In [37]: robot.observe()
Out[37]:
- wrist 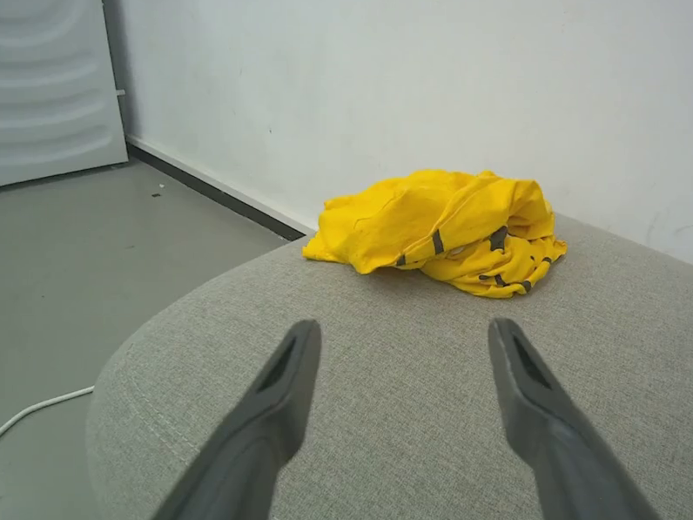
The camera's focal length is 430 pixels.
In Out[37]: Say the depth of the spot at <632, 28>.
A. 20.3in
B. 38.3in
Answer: A
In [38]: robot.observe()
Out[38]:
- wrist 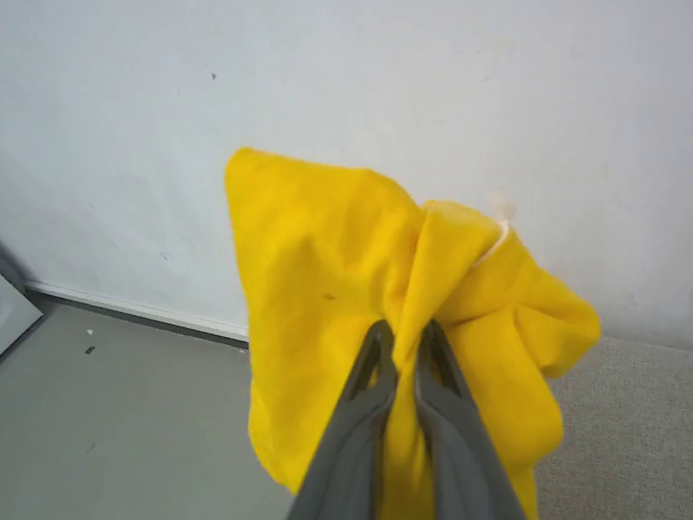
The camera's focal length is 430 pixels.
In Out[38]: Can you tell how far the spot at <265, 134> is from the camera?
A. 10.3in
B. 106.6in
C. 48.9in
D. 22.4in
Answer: D
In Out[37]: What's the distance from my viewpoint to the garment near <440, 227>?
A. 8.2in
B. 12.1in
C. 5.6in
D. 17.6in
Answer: B
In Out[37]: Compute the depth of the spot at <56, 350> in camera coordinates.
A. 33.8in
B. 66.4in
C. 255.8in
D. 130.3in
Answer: A
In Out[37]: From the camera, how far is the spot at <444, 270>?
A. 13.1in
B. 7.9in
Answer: A
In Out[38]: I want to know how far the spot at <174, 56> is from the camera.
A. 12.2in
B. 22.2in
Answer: B
